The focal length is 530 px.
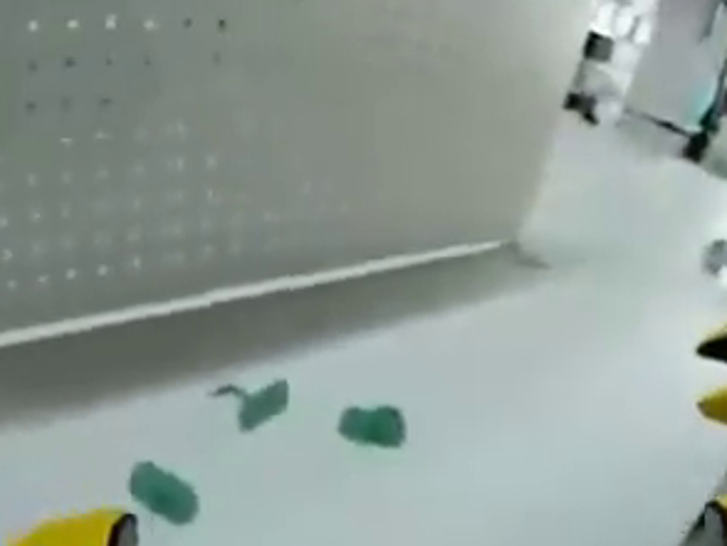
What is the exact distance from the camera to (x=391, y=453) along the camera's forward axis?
0.334m

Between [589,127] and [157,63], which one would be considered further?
[589,127]

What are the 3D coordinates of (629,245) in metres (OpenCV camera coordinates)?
(0.417, -0.043, 0.753)

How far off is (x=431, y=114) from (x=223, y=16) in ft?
0.736

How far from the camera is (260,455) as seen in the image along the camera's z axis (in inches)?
12.38

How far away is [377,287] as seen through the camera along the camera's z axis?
515 millimetres

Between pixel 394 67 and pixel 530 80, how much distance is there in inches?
7.51

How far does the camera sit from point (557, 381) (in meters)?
0.429

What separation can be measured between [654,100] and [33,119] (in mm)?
5412

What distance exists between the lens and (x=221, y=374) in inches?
14.61

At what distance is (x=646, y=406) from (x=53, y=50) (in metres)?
0.537

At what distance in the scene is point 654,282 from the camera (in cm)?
64.8

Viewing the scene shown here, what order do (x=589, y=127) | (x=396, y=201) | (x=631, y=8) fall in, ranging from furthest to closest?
(x=631, y=8)
(x=589, y=127)
(x=396, y=201)

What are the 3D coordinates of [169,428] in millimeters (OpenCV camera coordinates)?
(-128, 101, 317)

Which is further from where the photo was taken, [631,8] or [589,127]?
[631,8]

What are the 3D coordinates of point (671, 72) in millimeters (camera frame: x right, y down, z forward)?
(2989, -1990, 4261)

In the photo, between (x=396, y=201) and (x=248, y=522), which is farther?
(x=396, y=201)

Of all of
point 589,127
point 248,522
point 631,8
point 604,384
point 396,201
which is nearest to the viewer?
point 248,522

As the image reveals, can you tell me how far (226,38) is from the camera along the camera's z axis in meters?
0.332

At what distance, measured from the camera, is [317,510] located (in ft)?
0.937

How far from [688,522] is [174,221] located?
1.464ft

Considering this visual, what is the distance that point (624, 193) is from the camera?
1023 millimetres

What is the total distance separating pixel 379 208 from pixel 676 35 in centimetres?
528.8
